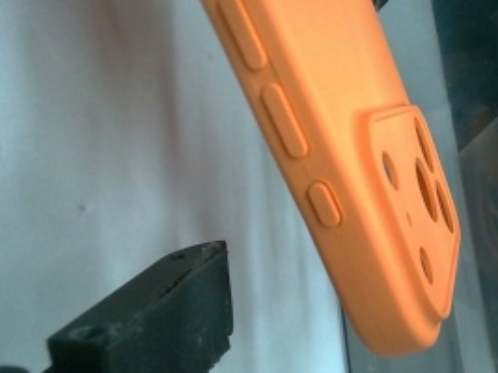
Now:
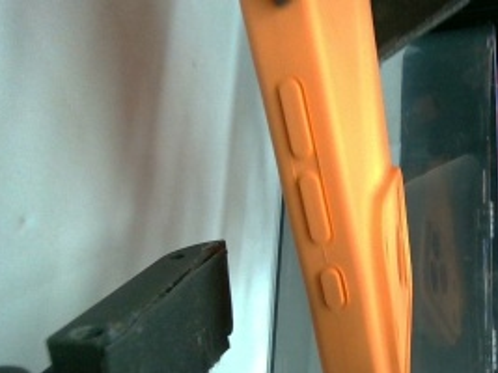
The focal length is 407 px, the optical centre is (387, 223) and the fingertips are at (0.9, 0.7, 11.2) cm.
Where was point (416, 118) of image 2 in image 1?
[459, 74]
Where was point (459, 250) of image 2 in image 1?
out of view
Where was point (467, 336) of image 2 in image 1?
out of view
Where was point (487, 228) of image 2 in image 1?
out of view
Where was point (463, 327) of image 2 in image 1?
out of view
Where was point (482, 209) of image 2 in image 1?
out of view
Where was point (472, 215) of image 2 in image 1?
out of view
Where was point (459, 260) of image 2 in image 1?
out of view
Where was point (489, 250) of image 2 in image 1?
out of view
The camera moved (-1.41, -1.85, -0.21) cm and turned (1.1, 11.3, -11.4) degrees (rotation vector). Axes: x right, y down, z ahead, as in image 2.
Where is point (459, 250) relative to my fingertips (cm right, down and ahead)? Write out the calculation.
Match in image 1: out of view, so can't triangulate
Estimated depth ~ 34.0 cm
Right of the camera = (x - centre x) * depth / focal length = (459 - 387) * 34.0 / 407 = 6.0 cm
Down from the camera = (y - centre y) * depth / focal length = (250 - 223) * 34.0 / 407 = 2.3 cm
Offset = (right, down, depth) - fingertips = (6.0, 2.3, 34.0) - (0.9, 0.7, 11.2) = (5.1, 1.6, 22.8) cm
Between the fingers? no
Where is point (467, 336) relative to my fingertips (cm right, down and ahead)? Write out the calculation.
Match in image 1: out of view, so can't triangulate
Estimated depth ~ 32.6 cm
Right of the camera = (x - centre x) * depth / focal length = (467 - 387) * 32.6 / 407 = 6.4 cm
Down from the camera = (y - centre y) * depth / focal length = (336 - 223) * 32.6 / 407 = 9.1 cm
Offset = (right, down, depth) - fingertips = (6.4, 9.1, 32.6) - (0.9, 0.7, 11.2) = (5.5, 8.4, 21.4) cm
Between the fingers? no
